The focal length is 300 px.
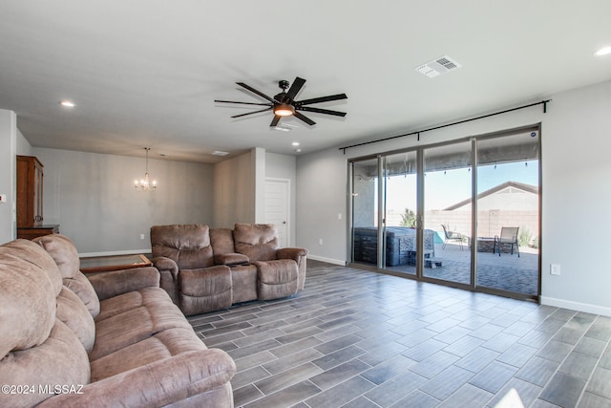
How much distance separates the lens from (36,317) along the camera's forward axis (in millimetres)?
1049

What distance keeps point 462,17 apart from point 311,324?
308cm

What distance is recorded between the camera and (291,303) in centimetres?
396

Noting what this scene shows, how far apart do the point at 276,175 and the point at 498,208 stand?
16.1ft

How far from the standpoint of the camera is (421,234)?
5367 mm

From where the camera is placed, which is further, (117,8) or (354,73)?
(354,73)

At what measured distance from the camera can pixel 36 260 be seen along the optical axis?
1520mm

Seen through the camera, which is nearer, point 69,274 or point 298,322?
point 69,274

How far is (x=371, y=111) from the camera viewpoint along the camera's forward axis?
4.57 m

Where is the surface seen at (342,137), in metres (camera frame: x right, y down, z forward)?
(0.75, -1.36, 6.16)

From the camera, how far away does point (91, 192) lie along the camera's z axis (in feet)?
25.6

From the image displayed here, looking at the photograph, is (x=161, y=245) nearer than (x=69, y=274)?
No

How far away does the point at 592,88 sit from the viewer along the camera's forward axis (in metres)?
3.60

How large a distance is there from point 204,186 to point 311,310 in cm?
687

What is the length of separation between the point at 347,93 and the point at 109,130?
15.0ft

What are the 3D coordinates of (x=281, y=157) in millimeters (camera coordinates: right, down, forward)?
(-628, -1207, 7828)

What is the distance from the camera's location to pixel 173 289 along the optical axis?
3453mm

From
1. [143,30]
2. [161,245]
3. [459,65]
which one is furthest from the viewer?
[161,245]

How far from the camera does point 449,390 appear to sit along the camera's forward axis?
2.06 metres

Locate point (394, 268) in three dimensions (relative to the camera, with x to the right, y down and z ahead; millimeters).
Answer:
(1746, 1270, 5934)

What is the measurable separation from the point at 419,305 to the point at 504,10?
318 cm

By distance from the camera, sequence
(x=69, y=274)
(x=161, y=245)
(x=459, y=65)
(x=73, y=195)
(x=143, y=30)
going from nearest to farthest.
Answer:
(x=69, y=274) → (x=143, y=30) → (x=459, y=65) → (x=161, y=245) → (x=73, y=195)

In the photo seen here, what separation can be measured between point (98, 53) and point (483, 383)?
4.32 m
